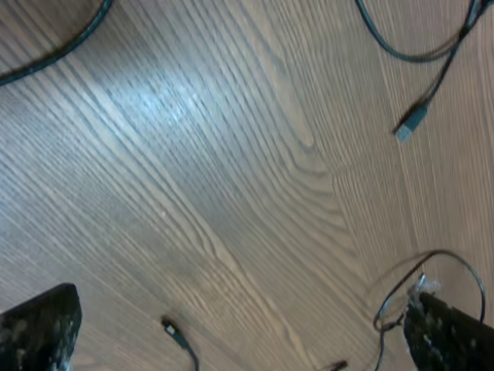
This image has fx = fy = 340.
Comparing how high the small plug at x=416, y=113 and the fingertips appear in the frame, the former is higher.
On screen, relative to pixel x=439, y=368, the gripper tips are higher.
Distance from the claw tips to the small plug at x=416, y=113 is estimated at 32.1 centimeters.
